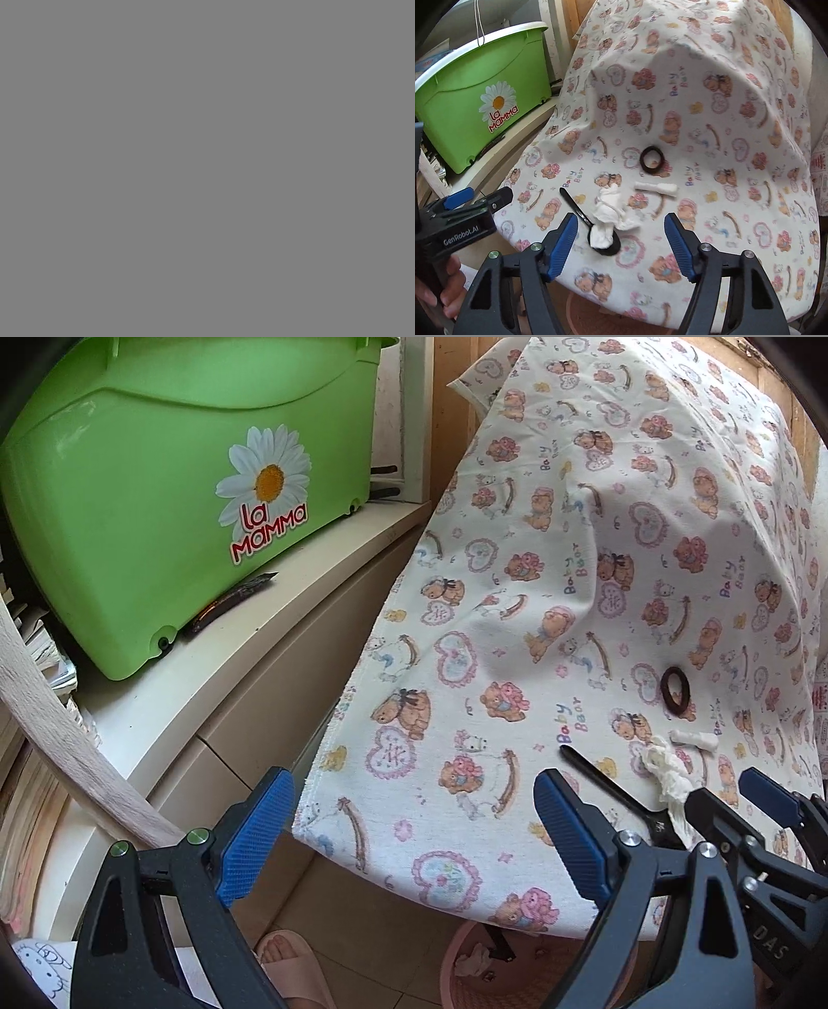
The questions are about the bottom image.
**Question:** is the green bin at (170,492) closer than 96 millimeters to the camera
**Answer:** No.

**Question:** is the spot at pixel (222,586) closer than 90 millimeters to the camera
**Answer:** No.

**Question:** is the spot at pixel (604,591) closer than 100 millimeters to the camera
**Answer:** No.

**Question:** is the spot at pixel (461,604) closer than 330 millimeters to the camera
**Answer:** Yes.

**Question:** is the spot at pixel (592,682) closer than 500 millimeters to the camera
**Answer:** Yes.

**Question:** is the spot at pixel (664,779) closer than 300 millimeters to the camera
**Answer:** Yes.

